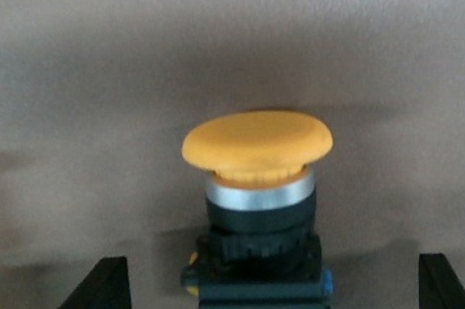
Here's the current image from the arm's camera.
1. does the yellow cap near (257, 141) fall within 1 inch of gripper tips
No
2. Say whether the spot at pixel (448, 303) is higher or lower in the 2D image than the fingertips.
Lower
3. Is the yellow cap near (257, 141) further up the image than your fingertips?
Yes
